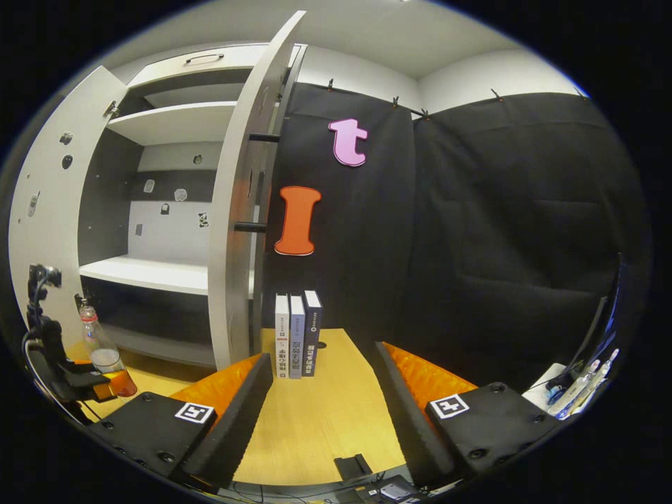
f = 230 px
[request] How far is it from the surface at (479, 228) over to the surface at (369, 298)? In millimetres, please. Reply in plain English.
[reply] The vector from the surface at (479, 228) to the surface at (369, 298) has a length of 657 mm.
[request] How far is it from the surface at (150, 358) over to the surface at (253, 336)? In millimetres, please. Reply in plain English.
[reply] The vector from the surface at (150, 358) to the surface at (253, 336) has a length of 513 mm.
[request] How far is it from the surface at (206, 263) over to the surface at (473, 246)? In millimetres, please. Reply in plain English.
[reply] The vector from the surface at (206, 263) to the surface at (473, 246) has a length of 1063 mm.
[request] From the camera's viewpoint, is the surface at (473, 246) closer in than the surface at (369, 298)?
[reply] Yep
